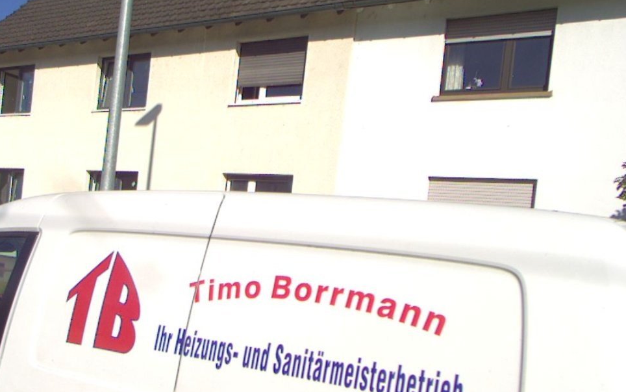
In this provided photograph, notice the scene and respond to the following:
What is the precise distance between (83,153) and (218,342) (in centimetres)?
1457

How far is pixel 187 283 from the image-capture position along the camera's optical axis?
2.20 m

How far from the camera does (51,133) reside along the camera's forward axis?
1607cm

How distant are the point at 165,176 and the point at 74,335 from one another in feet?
40.5

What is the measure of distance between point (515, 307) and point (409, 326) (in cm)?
29

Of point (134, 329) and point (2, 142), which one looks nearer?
point (134, 329)

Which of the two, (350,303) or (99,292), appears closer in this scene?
(350,303)

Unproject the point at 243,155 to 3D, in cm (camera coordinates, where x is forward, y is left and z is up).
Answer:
(1355, 148, 80)

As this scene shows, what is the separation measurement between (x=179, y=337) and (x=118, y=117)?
539cm

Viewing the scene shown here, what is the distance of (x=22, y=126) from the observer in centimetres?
1658

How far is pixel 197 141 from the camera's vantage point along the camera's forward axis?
14.1 meters

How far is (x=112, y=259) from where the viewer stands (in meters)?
2.34

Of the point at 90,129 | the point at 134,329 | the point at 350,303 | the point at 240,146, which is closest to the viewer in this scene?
the point at 350,303

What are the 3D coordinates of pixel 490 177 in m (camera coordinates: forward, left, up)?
(11.53, -2.95, 0.26)

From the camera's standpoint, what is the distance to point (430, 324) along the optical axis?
6.03ft

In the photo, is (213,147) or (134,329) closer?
(134,329)

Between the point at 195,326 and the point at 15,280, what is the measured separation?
0.89m

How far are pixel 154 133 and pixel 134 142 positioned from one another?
24.8 inches

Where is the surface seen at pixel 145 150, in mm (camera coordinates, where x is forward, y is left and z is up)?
(14682, 3896, 1019)

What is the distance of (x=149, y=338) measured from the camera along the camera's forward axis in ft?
7.05

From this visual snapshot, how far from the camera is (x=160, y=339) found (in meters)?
2.13

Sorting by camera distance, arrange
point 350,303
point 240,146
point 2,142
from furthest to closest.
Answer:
1. point 2,142
2. point 240,146
3. point 350,303

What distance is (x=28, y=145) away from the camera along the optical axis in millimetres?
16393
